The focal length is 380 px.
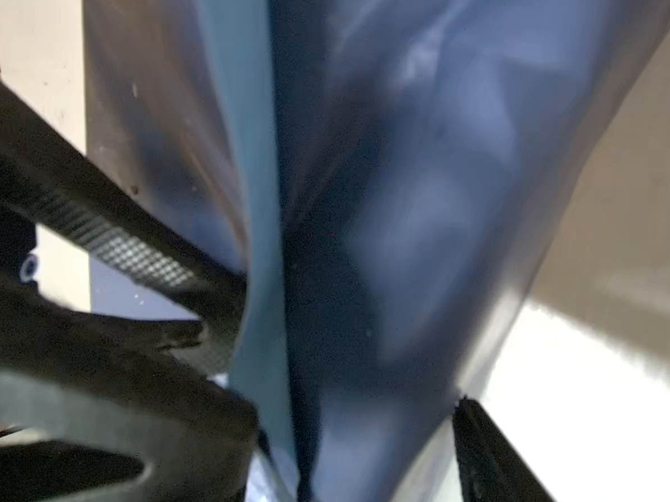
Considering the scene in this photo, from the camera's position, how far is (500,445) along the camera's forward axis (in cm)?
7.6

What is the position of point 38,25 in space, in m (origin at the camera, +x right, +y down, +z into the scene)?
(-0.286, -0.205, 0.356)

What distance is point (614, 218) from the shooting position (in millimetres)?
100

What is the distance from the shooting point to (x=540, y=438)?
5.02 inches

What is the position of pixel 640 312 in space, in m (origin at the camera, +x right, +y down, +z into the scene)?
(0.083, 0.015, 0.102)

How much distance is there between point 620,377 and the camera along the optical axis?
109 millimetres

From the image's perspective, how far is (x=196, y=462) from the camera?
3.13 inches

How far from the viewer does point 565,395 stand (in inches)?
4.71

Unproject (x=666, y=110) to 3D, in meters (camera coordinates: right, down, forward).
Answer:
(0.080, -0.032, 0.086)

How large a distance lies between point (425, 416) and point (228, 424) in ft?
0.203

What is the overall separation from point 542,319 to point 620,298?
22 mm

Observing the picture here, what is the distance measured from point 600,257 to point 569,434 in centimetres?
5.4

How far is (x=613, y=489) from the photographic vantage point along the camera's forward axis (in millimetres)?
118

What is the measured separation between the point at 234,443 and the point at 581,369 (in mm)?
100

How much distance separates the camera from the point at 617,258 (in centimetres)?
10.2

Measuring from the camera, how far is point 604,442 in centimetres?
11.6
